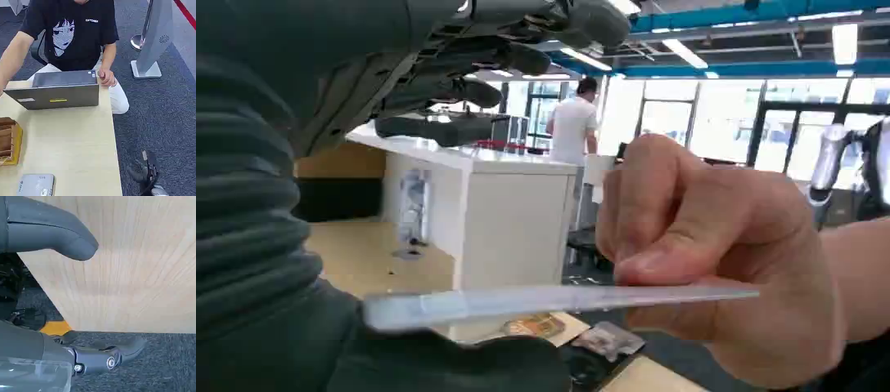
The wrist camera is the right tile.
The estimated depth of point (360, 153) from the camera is 92 centimeters.
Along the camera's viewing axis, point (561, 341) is 50 centimeters out.
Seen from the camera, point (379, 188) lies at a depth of 97 centimeters.
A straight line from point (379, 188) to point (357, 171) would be 7 centimeters long.
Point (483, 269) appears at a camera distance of 48 centimeters.
